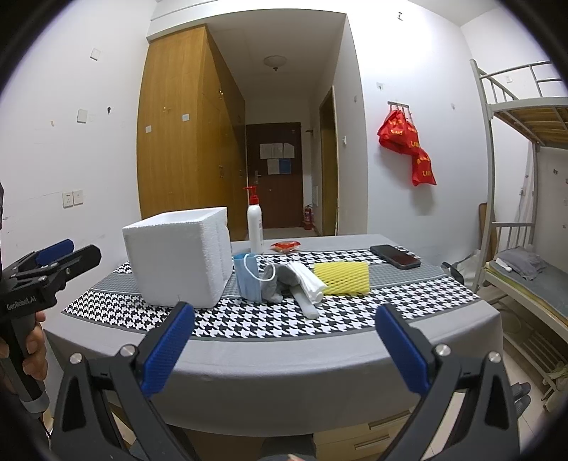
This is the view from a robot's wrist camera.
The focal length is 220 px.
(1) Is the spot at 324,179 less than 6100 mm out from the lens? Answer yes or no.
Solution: Yes
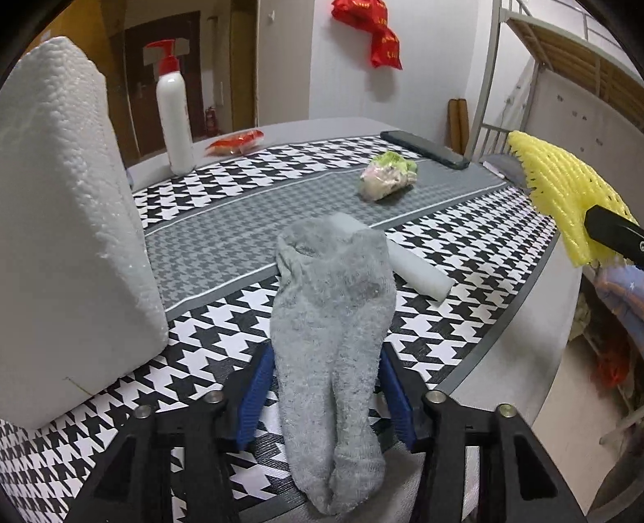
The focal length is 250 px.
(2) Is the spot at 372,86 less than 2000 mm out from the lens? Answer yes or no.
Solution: Yes
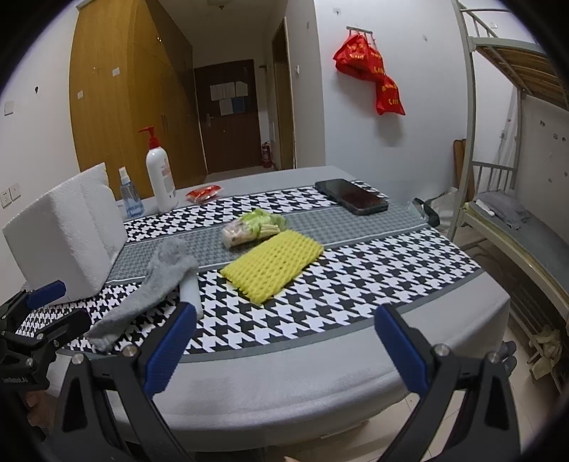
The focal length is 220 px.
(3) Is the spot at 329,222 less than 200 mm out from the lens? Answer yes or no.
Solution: No
